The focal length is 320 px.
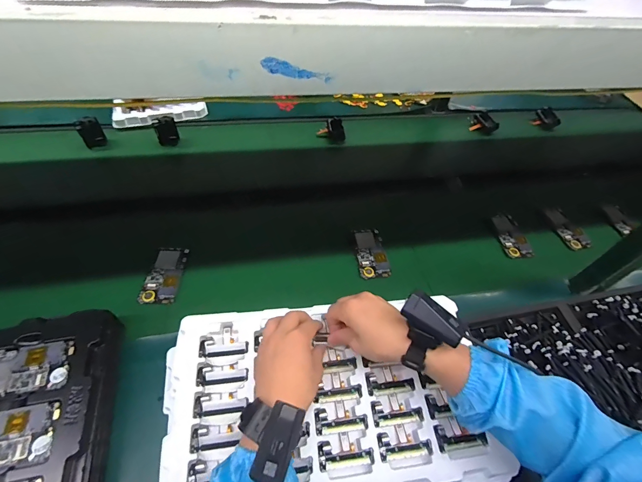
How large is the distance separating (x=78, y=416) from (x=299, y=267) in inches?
15.80

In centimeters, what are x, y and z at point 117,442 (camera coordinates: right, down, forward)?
(-28.2, 27.9, 44.4)

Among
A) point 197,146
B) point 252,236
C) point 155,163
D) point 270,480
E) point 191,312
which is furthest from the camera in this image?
point 197,146

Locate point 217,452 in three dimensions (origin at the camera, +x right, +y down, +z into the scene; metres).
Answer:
(-0.128, 0.261, 0.395)

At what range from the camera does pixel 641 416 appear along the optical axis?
477 mm

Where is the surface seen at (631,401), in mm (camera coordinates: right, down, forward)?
(466, 241, 480)

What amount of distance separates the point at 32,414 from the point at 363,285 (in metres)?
0.528

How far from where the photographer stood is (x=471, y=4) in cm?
25.8

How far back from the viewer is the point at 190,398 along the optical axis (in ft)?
1.368

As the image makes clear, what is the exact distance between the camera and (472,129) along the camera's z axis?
102.9cm

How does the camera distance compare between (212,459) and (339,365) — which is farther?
(339,365)

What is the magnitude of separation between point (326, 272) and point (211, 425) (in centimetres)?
33.6

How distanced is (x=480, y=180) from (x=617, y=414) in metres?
0.550

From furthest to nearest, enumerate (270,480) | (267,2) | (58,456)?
(58,456) → (270,480) → (267,2)

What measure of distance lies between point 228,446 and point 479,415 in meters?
0.302

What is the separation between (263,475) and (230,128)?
0.860 meters

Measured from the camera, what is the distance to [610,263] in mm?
591

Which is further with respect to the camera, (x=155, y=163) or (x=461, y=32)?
(x=155, y=163)

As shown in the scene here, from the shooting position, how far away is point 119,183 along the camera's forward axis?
2.394 feet

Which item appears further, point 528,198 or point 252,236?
point 528,198

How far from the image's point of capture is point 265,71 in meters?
0.232

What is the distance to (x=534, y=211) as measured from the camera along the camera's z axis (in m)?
0.784

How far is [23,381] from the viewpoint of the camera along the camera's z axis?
43.4 centimetres
